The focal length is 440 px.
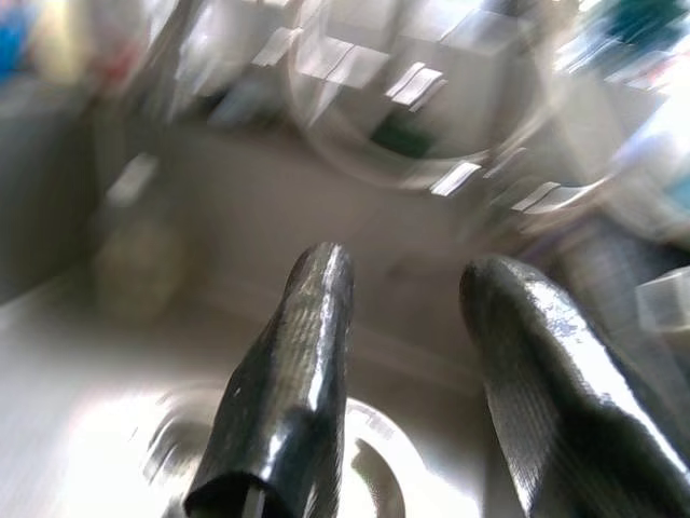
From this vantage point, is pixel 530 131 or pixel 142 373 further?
pixel 142 373

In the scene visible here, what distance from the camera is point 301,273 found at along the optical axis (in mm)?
79

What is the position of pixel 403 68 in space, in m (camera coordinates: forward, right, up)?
(0.419, 0.058, 0.177)

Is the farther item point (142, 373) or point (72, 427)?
point (142, 373)

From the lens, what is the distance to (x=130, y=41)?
0.465 meters

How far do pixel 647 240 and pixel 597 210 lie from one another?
0.186ft

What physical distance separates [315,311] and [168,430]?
1.412 feet

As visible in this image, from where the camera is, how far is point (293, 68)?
17.37 inches

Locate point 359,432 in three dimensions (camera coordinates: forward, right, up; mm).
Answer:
(454, 16, -192)

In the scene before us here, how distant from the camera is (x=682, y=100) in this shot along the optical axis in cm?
37.0

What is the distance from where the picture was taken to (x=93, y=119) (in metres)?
0.487

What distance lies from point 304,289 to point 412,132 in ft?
1.294

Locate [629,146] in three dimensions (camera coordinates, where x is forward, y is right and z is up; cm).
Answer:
(39.1, 26.0, 9.5)

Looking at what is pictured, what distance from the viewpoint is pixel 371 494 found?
0.405m

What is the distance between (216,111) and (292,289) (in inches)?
17.36

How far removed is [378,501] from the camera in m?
0.406

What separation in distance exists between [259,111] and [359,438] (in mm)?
359

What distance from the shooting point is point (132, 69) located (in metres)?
0.476

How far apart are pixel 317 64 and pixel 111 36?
22.6cm

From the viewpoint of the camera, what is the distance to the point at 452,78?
0.419 m

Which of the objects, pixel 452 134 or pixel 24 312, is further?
pixel 24 312
